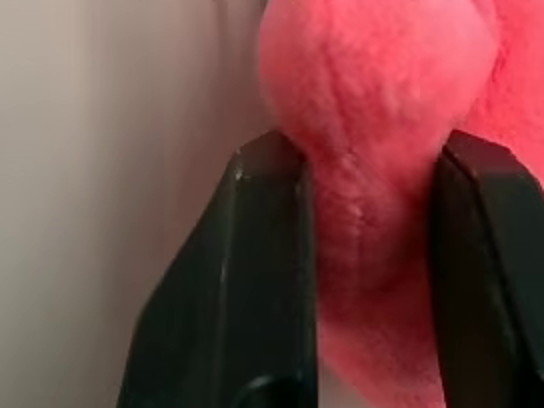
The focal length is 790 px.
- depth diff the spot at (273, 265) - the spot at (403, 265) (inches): -0.8
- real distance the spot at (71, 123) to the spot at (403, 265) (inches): 2.0
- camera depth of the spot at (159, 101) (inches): 4.7
